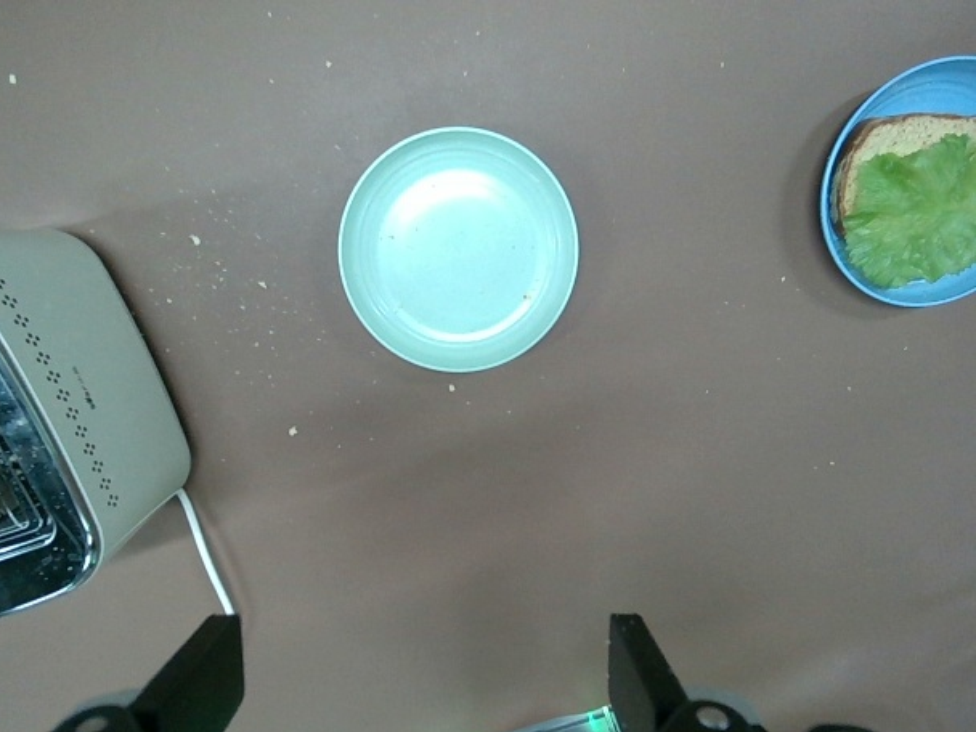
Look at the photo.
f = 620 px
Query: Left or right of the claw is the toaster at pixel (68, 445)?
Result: It's left for the toaster at pixel (68, 445).
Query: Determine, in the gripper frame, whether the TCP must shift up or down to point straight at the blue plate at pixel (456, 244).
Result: Shift up.
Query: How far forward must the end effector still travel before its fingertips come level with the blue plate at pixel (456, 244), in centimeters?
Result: About 37.7 cm along the axis.
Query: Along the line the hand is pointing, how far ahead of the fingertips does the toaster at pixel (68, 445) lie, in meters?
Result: 0.233 m in the pointing direction.
